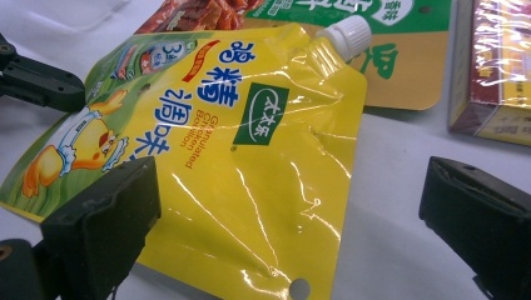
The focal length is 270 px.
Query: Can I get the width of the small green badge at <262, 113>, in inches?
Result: ~0.7 inches
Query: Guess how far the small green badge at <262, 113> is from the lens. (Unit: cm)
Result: ~13.3 centimeters
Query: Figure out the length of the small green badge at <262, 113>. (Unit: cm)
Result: ~3.1 centimeters
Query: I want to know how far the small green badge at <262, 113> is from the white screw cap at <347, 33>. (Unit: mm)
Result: ~68 millimeters
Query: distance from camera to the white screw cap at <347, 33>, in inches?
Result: ~5.9 inches
